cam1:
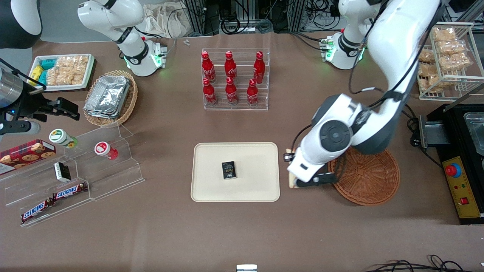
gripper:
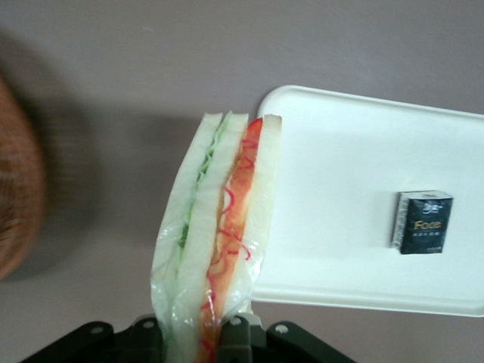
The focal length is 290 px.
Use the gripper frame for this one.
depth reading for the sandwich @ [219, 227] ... 13.0 centimeters
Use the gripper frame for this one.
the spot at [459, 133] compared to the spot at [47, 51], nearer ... The spot at [47, 51]
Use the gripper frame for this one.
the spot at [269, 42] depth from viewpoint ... 30.5 centimeters
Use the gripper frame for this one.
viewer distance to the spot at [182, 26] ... 29.6 centimeters
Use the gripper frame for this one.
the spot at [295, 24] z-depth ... 30.1 centimeters
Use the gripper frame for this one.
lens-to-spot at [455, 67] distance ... 32.0 centimeters
